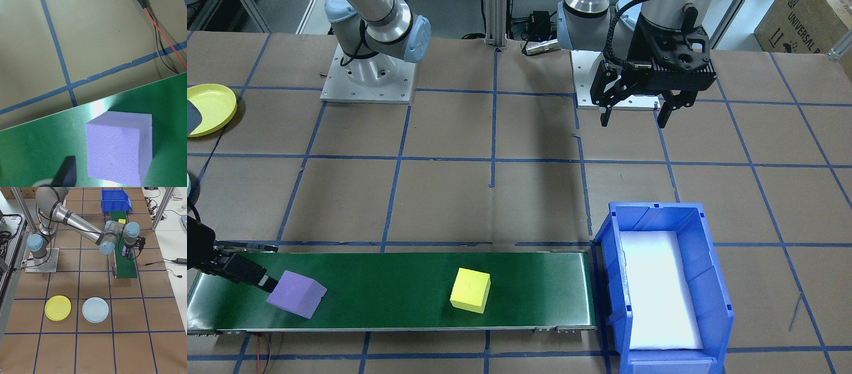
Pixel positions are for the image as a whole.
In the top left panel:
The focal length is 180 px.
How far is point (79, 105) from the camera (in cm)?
34.0
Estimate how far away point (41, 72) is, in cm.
36.6
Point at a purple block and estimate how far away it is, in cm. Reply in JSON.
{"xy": [119, 153], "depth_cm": 18.4}
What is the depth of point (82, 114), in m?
0.258
